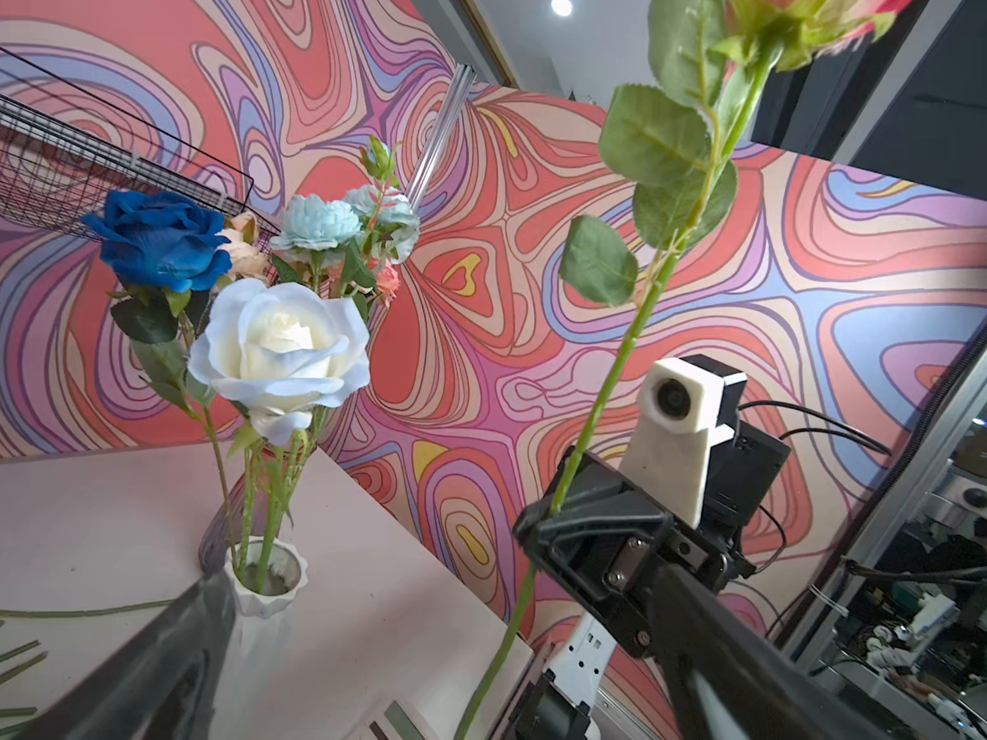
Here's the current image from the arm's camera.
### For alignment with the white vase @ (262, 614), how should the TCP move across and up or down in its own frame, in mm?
left 141 mm and down 239 mm

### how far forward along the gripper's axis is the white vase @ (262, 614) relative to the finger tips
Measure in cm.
approx. 15.6 cm

